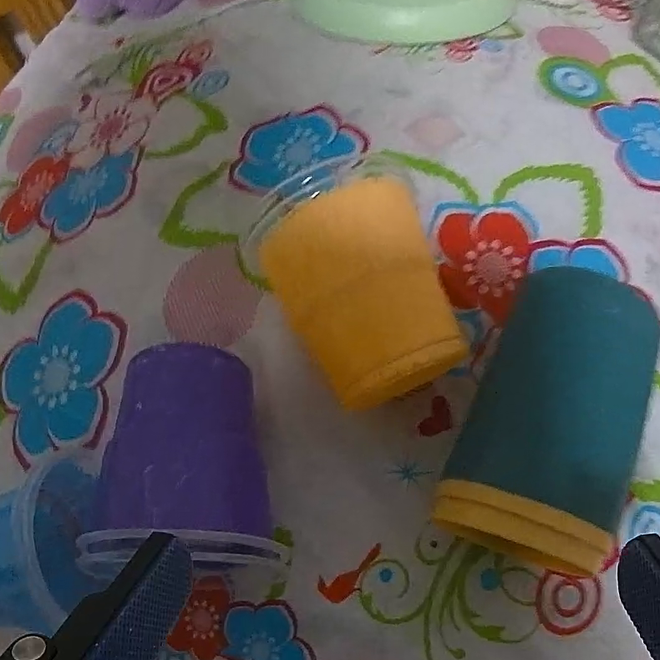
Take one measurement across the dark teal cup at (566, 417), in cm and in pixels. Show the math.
Physical size ≈ 6.3 cm
Opposite edges: (477, 382), (639, 447)
Size in the image = sqrt((639 - 477)^2 + (447 - 382)^2) = 175 px
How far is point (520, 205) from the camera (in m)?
0.253
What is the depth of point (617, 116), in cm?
27.8
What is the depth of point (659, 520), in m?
0.204
